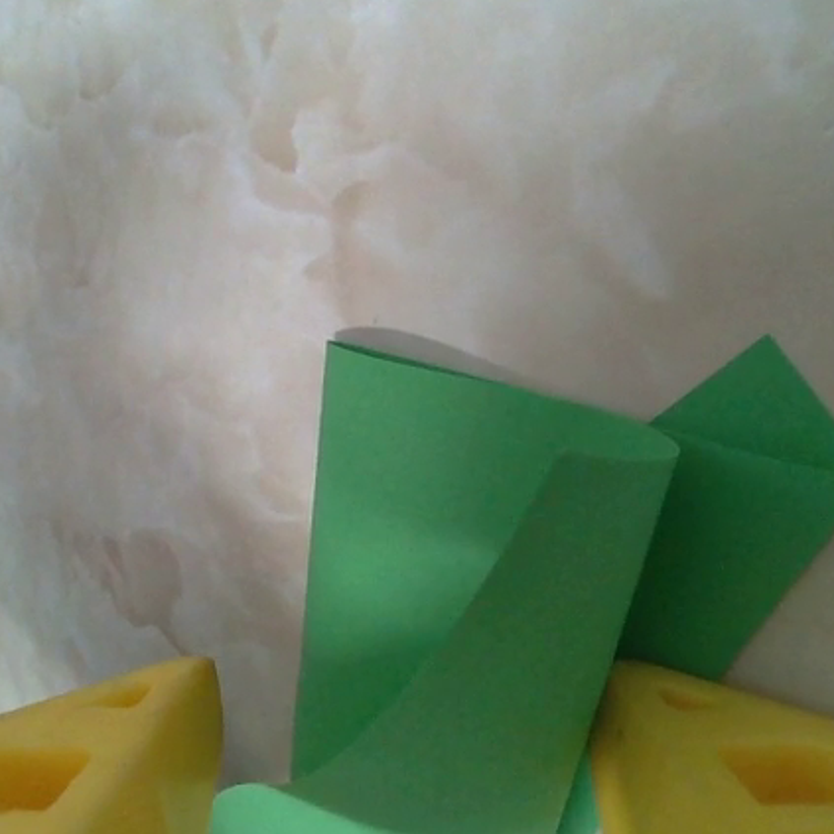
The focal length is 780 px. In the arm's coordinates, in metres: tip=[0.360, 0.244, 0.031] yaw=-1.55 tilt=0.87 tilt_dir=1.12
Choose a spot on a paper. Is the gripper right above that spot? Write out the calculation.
Paper: pixel (491, 515)
Spot straight below the gripper: (407, 697)
Error right in the image ≈ -0.002 m
Error up in the image ≈ 0.019 m
Image right, in the arm's axes = (cos(yaw), sin(yaw)) = (cos(-1.55), sin(-1.55)) = (0.021, -1.000)
Image up, in the arm's axes = (-sin(yaw), cos(yaw)) = (1.000, 0.021)
Move = error right × image right + error up × image up = -0.002 × (0.021, -1.000) + 0.019 × (1.000, 0.021) = (0.019, 0.002) m
Target = tip + move = (0.360, 0.244) + (0.019, 0.002) = (0.379, 0.246) m
Length of the move = √(0.019² + 0.002²) = 0.019 m
Lined up (within 0.02 m)? 0.019 < 0.02, so yes
